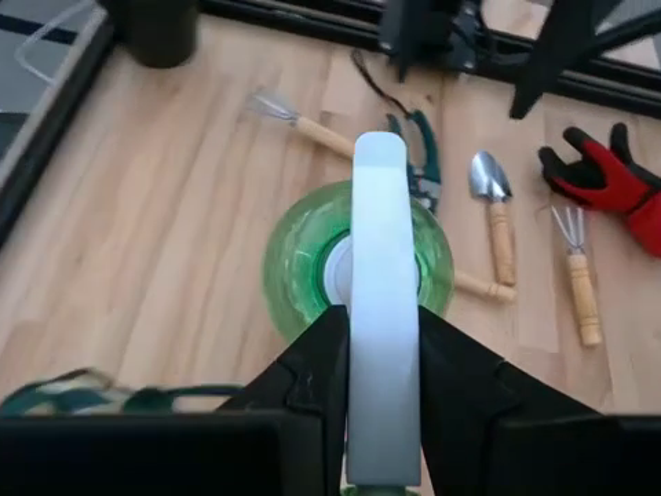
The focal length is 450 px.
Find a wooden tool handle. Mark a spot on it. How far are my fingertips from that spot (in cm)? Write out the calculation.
Where the fingertips would meet: pixel (378, 330), depth ≈ 11.0 cm
Wooden tool handle: pixel (579, 273), depth ≈ 45.0 cm
Ahead = object depth - fingertip depth = 45.0 - 11.0 = 34.0 cm
Right of the fingertips ≈ 23.6 cm
Down from the fingertips ≈ 0.3 cm
Distance = sqrt(ahead^2 + right^2 + down^2) = sqrt(34.0^2 + 23.6^2 + 0.3^2) = 41.4 cm
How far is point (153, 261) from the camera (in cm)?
40.8
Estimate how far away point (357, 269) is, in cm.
9.9
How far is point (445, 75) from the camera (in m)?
0.576
